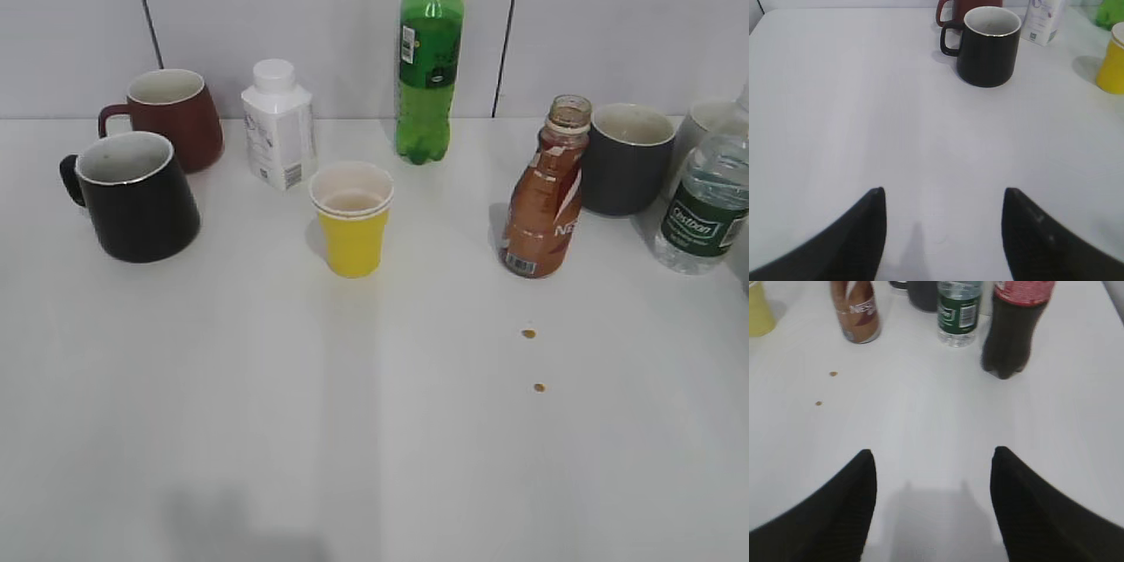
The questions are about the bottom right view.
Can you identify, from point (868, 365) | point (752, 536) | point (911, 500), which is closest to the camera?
point (752, 536)

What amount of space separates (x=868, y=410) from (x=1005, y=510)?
26.2cm

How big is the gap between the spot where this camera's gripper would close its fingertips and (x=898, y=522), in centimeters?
16.2

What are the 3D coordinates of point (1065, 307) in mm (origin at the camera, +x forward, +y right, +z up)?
(461, 203, 165)

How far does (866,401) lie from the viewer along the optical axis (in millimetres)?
347

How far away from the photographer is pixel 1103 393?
1.150 feet

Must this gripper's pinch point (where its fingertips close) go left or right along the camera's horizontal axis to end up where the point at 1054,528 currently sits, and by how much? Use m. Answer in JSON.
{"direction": "right", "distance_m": 0.028}

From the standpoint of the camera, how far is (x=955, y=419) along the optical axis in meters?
0.329

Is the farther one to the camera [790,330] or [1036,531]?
[790,330]

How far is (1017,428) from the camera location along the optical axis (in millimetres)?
321

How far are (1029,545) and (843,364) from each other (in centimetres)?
35.7

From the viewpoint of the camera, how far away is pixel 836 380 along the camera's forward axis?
36.8 cm

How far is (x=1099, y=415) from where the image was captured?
0.330 m

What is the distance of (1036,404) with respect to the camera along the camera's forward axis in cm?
34.1

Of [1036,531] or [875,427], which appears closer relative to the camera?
[1036,531]

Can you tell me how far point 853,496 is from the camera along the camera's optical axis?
92 millimetres

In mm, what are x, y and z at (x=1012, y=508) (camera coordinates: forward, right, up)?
(95, 24, -32)

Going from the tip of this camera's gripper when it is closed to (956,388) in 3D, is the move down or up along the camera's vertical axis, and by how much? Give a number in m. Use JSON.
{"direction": "up", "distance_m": 0.054}

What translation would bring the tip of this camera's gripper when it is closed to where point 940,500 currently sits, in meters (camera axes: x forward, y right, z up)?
(0.151, 0.004, -0.060)

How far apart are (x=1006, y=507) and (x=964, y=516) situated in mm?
173

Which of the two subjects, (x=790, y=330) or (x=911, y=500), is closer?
(x=911, y=500)

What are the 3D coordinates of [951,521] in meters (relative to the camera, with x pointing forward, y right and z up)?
(0.260, 0.013, -0.100)

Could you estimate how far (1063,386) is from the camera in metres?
0.358

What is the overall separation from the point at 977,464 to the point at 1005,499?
19.6 centimetres

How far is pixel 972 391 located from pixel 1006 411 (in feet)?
0.161

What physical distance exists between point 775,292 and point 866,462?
51.6 cm

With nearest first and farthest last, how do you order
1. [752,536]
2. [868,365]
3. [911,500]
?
1. [752,536]
2. [911,500]
3. [868,365]
